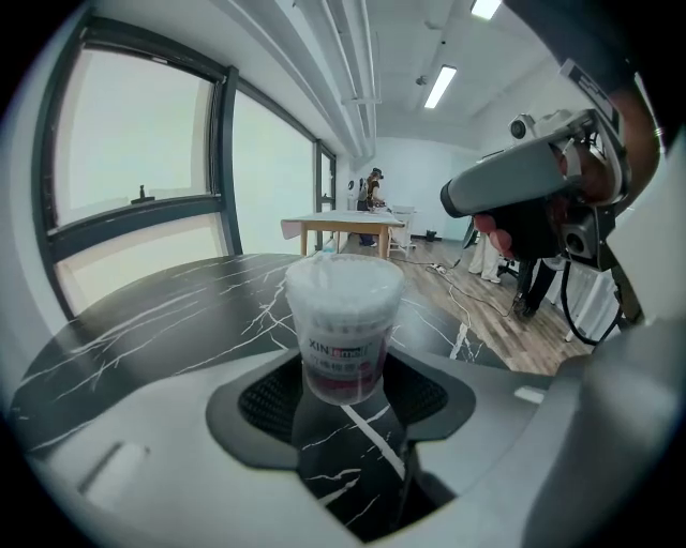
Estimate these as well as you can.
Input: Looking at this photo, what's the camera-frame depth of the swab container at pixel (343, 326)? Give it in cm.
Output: About 6.6 centimetres.
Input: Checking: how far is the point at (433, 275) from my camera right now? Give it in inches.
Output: About 79.0 inches.
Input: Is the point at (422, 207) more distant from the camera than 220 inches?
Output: No.
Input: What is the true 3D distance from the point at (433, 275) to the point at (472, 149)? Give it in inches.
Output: About 152.7 inches.
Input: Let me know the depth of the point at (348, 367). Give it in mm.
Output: About 78 millimetres.
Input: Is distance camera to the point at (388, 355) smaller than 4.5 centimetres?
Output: No.
